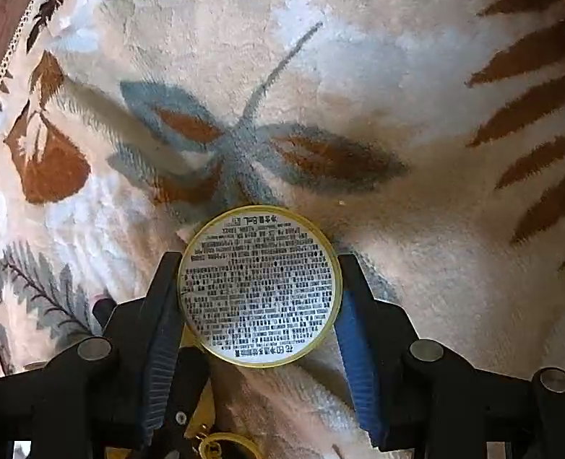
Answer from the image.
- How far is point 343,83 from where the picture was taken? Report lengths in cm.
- 15.8 cm.
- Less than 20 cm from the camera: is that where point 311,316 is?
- Yes.
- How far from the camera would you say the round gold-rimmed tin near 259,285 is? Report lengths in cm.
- 10.9 cm.
